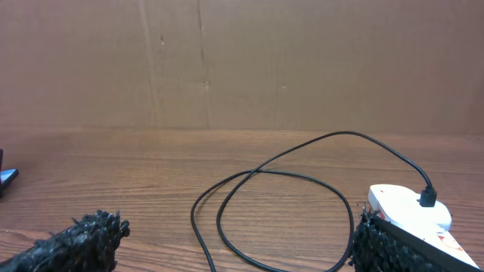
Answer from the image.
1. Measured only along the gripper's pointing direction, how far away from the fingertips is the black plug?
0.152 meters.
2. Tell me the sideways distance I'd have to cover to line up with the black plug.
0.213 meters right.
